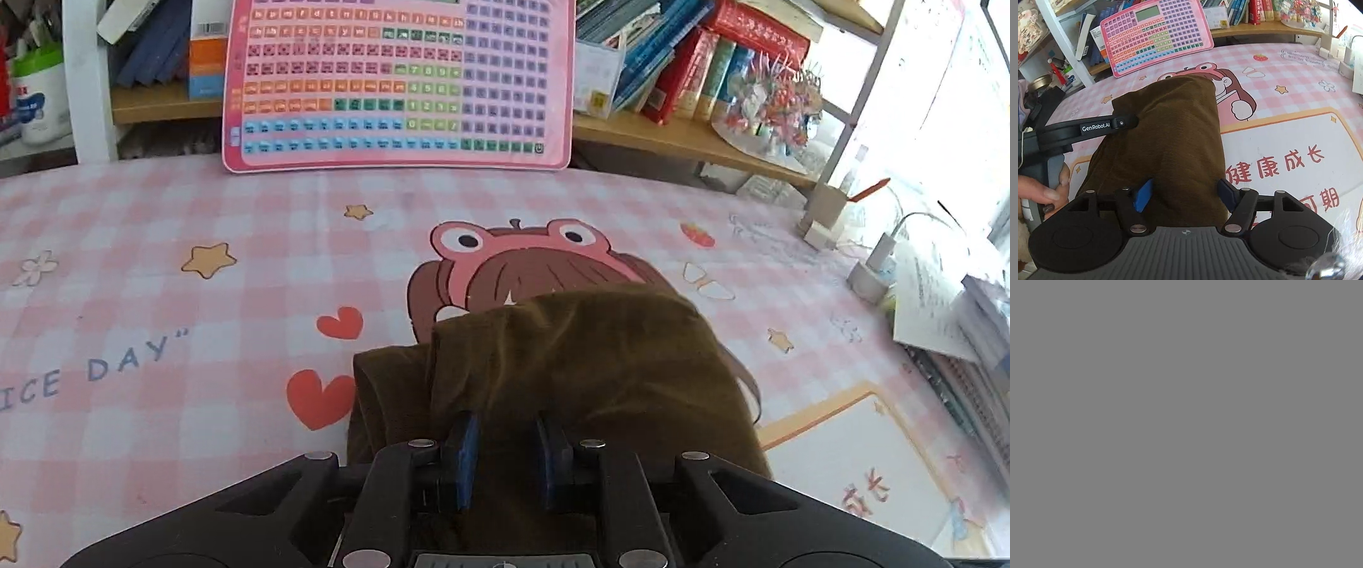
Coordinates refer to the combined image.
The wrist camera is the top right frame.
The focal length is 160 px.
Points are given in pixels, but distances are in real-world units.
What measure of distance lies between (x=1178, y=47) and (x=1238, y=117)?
303 millimetres

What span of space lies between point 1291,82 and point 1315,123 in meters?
0.108

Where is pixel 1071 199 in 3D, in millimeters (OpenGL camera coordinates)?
(-196, -95, -213)

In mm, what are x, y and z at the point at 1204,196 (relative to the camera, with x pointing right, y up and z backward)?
(15, -42, -121)

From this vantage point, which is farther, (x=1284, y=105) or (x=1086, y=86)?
(x=1086, y=86)

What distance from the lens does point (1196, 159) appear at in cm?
13.3

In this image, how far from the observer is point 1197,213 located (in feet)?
0.386

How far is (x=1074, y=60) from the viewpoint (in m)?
0.402

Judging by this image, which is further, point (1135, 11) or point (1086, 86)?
point (1086, 86)

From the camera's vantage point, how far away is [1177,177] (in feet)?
0.409

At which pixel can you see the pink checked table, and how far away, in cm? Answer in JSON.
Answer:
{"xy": [1287, 138], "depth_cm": 18.5}

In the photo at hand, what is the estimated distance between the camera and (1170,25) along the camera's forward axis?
0.364 m

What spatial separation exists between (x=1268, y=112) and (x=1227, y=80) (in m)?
0.112

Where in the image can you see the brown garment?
(1165, 138)

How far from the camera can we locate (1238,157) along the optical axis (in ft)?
0.620

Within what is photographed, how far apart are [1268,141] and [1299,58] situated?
1.003ft

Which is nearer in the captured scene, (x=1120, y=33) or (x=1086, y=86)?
(x=1120, y=33)

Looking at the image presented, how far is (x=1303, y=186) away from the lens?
143 mm

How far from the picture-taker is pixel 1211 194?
0.125 metres
